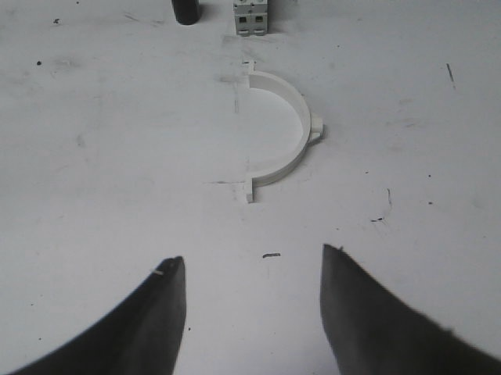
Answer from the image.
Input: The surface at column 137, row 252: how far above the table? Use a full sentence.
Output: Relative to the table, the height of the surface at column 137, row 252 is 0.0 inches.
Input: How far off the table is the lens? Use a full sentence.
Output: The lens's height over the table is 12.8 inches.
